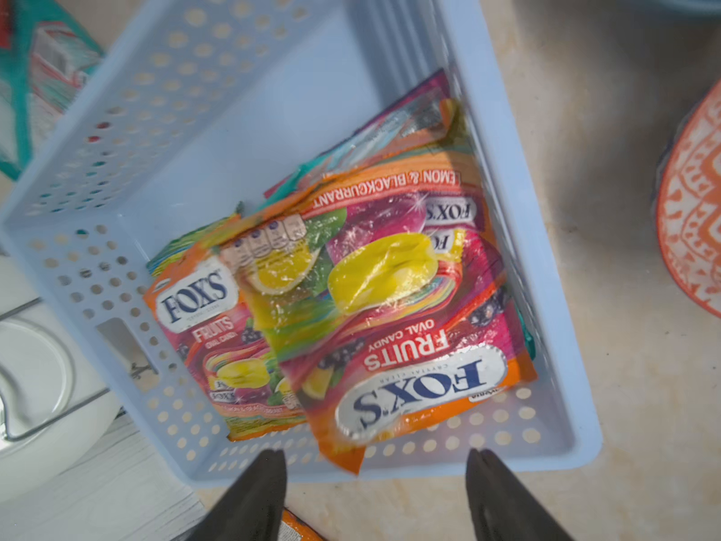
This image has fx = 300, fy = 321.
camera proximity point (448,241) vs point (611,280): Point (448,241).
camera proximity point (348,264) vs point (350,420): Point (348,264).
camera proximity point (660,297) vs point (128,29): Point (128,29).
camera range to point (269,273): 7 inches.
